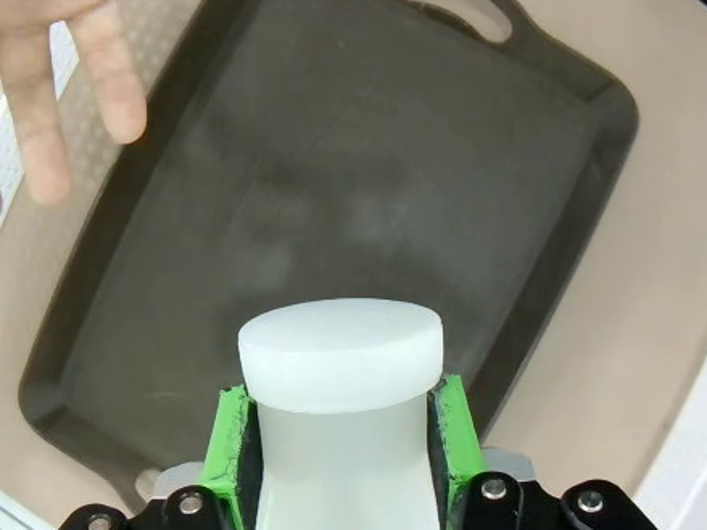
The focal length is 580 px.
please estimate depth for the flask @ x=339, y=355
Looking through the camera, the flask @ x=339, y=355 is about 12.3 cm away.
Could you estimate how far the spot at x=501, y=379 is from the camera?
The distance between the camera and the spot at x=501, y=379 comes out to 34.5 cm.
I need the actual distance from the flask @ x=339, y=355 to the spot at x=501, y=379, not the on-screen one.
Straight-line distance, the flask @ x=339, y=355 to the spot at x=501, y=379: 24.7 cm.
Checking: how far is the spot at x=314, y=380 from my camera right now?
The camera sees the spot at x=314, y=380 at a depth of 12.3 cm.
